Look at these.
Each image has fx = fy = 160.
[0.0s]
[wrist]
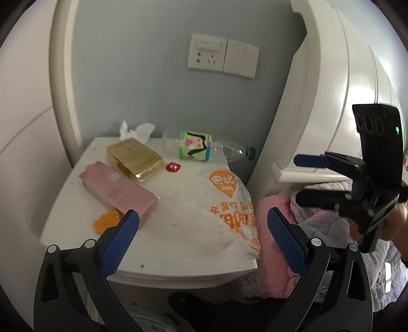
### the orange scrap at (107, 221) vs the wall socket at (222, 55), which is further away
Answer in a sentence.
Of the two, the orange scrap at (107, 221) and the wall socket at (222, 55), the farther is the wall socket.

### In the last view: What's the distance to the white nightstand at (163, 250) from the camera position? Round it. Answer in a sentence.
The camera sees the white nightstand at (163, 250) at a depth of 18cm.

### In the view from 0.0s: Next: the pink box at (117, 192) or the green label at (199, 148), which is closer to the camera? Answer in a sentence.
Depth-wise, of the pink box at (117, 192) and the green label at (199, 148), the nearer is the pink box.

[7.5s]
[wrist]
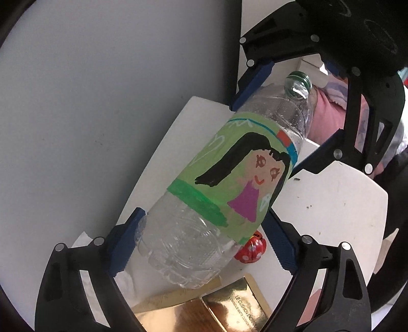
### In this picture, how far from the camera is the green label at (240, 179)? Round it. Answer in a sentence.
Looking through the camera, the green label at (240, 179) is about 8cm away.

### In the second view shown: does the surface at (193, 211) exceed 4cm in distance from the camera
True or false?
true

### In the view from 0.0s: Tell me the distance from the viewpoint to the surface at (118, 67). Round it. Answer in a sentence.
The image puts the surface at (118, 67) at a depth of 29cm.

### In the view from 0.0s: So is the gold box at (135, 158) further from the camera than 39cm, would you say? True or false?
false

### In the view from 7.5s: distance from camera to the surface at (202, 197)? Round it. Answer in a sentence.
As far as I can tell, the surface at (202, 197) is 7cm from the camera.

